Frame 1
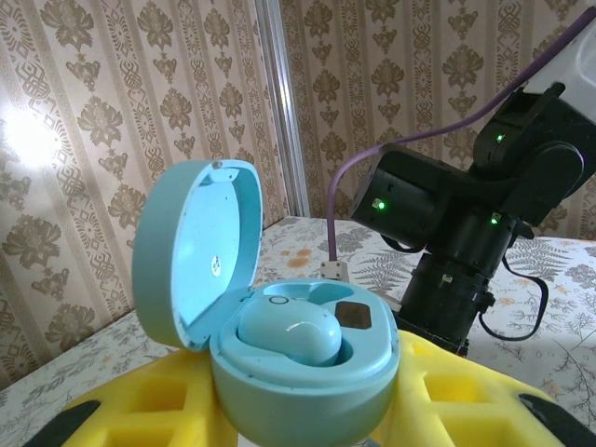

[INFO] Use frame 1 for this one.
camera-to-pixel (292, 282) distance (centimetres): 10.5
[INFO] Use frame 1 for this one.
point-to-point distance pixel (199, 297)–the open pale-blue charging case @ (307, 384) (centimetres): 3.6
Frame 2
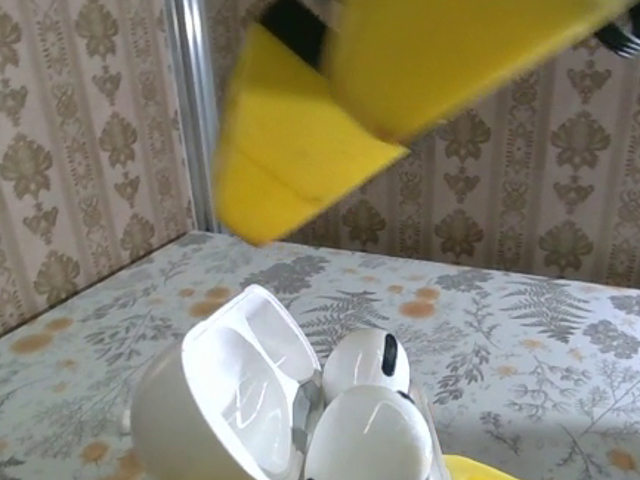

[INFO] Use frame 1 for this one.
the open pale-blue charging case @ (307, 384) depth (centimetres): 5.9
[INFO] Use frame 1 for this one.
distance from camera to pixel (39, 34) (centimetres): 47.0
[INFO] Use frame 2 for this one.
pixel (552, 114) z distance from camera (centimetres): 68.3
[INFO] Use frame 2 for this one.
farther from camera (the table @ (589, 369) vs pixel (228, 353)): table @ (589, 369)
